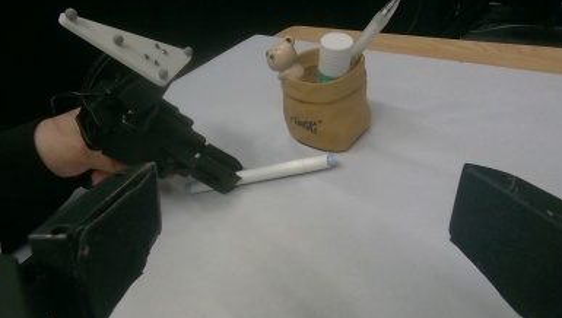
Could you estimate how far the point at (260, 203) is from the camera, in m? 0.281 m
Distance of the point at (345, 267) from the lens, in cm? 21.6 cm
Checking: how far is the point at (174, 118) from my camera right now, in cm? 28.9 cm
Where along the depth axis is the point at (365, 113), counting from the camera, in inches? 11.8 in
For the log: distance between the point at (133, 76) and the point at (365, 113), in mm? 200 mm
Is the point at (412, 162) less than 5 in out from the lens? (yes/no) no
